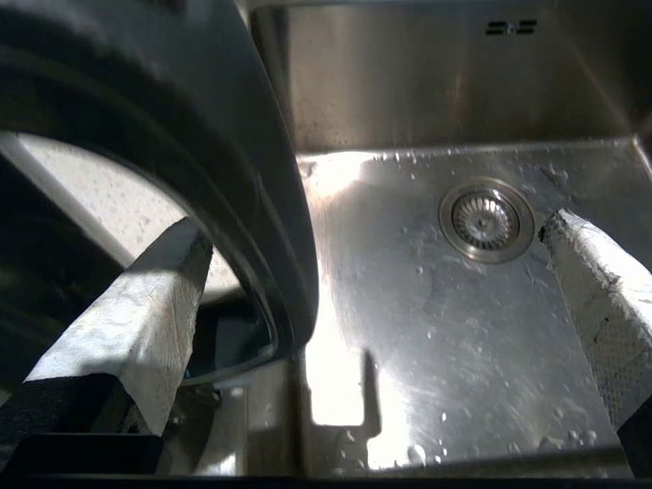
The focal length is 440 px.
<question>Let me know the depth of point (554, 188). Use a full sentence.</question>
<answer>The distance from the camera to point (554, 188) is 552mm.</answer>
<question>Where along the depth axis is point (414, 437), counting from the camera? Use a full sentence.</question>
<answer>The camera sees point (414, 437) at a depth of 442mm.</answer>
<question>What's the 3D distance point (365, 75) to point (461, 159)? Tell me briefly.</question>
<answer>Straight-line distance, point (365, 75) to point (461, 159): 183mm.</answer>
